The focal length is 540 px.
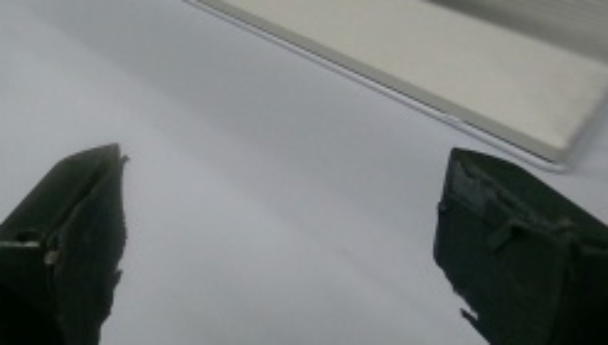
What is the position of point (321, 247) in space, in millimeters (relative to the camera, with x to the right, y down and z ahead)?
(7, 35, 254)

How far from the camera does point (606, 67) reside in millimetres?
318

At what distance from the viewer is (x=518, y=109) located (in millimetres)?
296

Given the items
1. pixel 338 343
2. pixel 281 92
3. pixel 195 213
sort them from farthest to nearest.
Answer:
1. pixel 281 92
2. pixel 195 213
3. pixel 338 343

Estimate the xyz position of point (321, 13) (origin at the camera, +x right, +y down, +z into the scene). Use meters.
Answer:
(0.010, -0.104, 0.354)

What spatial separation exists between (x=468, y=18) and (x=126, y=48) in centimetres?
22.3

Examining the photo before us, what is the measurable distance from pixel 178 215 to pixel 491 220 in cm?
19.9

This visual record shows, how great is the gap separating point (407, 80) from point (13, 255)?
27.3 cm

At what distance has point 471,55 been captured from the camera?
1.066ft

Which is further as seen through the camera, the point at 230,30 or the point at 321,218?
the point at 230,30

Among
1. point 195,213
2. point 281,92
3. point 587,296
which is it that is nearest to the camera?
point 587,296

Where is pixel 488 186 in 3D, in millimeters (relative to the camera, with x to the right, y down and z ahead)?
(28, 2, 88)

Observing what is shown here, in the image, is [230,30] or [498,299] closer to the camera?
[498,299]

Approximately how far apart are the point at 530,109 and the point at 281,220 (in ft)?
0.470

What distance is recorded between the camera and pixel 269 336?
22.4cm

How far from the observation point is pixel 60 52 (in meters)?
0.348

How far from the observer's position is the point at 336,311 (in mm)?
233

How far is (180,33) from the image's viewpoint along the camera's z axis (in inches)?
14.32

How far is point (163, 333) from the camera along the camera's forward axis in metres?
0.222

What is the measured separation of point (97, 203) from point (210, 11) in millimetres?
322

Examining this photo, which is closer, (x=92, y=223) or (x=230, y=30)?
(x=92, y=223)

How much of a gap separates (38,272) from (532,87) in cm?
29.5

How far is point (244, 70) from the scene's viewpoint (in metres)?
0.337
